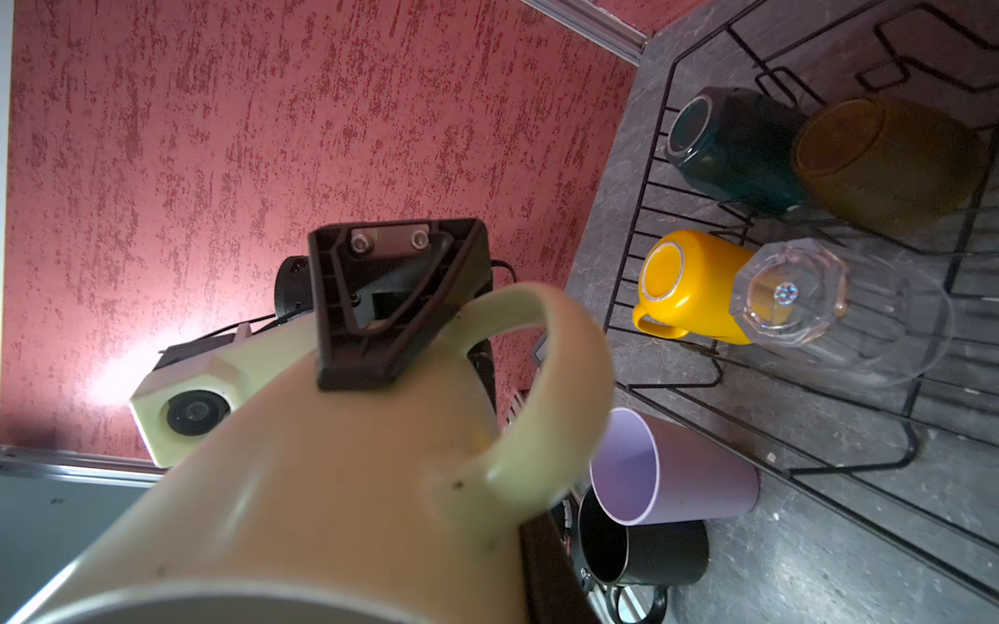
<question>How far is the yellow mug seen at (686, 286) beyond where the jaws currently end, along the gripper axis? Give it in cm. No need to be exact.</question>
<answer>20</answer>
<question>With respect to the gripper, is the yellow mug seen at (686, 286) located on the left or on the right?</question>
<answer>right</answer>
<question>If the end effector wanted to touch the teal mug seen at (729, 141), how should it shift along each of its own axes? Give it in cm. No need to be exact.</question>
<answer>18 right; 7 up; 24 forward</answer>
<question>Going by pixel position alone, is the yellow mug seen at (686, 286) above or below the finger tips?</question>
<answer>above</answer>
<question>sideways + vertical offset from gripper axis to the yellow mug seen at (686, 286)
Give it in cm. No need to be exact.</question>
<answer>15 right; 3 down</answer>
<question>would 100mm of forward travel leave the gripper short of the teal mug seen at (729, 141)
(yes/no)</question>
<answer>yes</answer>
